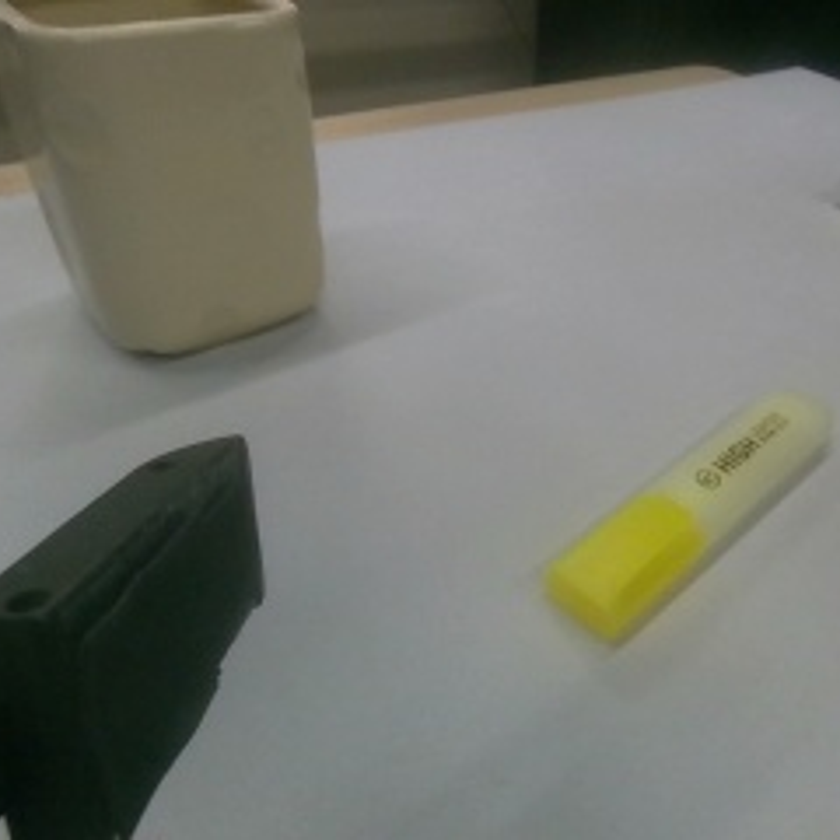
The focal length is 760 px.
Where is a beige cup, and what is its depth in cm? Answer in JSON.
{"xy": [155, 85], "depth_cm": 21.3}
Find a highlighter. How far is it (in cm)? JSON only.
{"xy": [649, 547], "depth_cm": 19.4}
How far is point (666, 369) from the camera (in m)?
0.283
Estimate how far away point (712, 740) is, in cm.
17.0
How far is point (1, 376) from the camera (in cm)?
25.5
